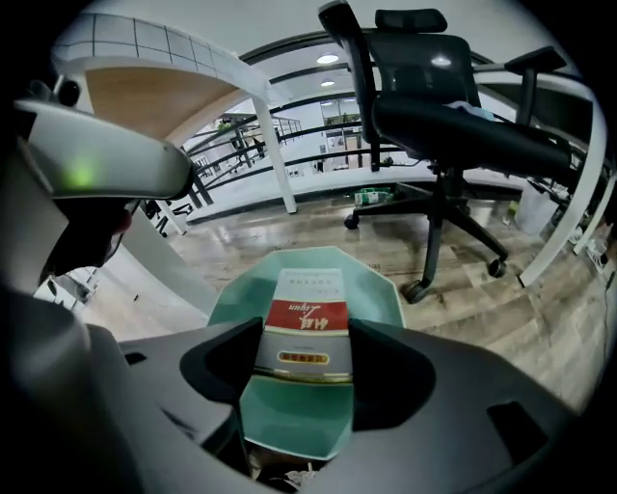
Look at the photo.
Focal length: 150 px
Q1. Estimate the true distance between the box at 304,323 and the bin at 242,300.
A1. About 15.7 cm.

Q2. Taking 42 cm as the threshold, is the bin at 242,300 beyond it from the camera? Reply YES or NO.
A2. NO.

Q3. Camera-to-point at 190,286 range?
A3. About 19.6 cm.

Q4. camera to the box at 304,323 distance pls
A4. About 8.4 cm.

